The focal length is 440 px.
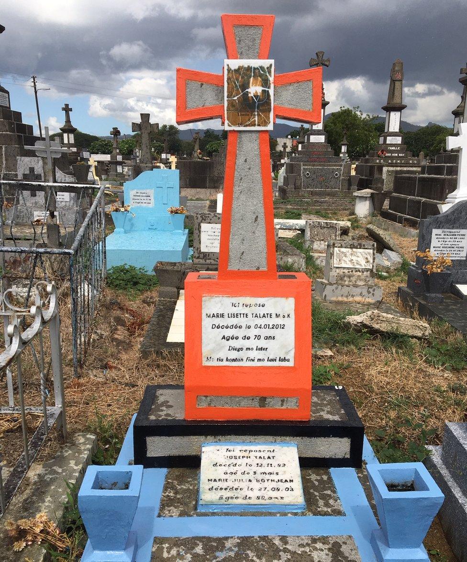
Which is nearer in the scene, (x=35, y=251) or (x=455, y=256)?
(x=35, y=251)

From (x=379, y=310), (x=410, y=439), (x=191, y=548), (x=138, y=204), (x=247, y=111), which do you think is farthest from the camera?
(x=138, y=204)

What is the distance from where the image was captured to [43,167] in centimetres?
1213

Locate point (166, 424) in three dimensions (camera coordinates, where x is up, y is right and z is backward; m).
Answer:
(-0.84, -0.39, -2.59)

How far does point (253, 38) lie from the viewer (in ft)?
8.13

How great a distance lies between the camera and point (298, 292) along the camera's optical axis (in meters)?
2.59

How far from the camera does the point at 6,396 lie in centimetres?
360

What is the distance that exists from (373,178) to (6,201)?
42.8 ft

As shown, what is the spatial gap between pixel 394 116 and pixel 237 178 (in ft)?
64.4

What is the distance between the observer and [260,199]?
2.62m

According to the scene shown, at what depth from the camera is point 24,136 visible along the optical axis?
1434 cm

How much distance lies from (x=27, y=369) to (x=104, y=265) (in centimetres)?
318

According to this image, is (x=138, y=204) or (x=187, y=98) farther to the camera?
(x=138, y=204)

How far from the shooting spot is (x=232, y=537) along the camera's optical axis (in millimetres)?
2154

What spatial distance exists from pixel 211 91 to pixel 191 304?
4.12 feet

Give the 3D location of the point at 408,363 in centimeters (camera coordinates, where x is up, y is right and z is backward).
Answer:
(-82, 174, -438)

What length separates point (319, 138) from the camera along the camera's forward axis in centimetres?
1888

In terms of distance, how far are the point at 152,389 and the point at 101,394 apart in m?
0.97

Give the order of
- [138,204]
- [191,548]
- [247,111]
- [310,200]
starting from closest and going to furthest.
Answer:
[191,548]
[247,111]
[138,204]
[310,200]

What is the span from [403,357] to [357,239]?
653 cm

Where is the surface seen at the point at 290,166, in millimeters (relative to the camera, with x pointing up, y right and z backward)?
(4706, 2328, -18109)

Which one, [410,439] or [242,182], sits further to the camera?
[410,439]

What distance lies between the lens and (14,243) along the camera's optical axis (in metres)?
6.44
